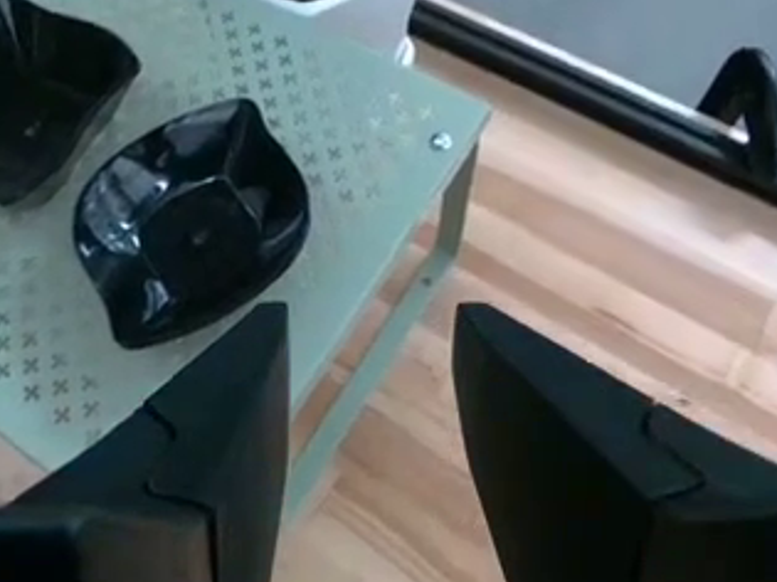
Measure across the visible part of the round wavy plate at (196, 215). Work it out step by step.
Physical size ~ 8.9 cm
Opposite edges: (85, 269), (298, 172)
Size in the image = sqrt((298 - 85)**2 + (269 - 172)**2) = 234 px
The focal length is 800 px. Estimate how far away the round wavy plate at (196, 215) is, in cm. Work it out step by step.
Depth = focal length * physical size / size in the image = 800 * 8.9 / 234 = 30.4 cm
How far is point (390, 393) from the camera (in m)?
0.447
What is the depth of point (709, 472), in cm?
6.1
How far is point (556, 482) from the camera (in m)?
0.073
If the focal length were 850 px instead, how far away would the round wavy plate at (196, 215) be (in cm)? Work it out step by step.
Depth = focal length * physical size / size in the image = 850 * 8.9 / 234 = 32.3 cm
